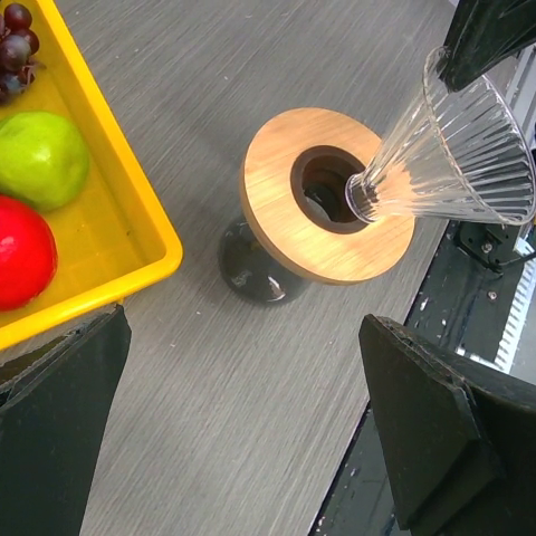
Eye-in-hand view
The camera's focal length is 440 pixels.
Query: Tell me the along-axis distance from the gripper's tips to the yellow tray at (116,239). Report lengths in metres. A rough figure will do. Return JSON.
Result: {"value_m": 0.17}
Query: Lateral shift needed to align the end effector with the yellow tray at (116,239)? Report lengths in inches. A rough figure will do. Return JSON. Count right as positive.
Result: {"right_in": -4}
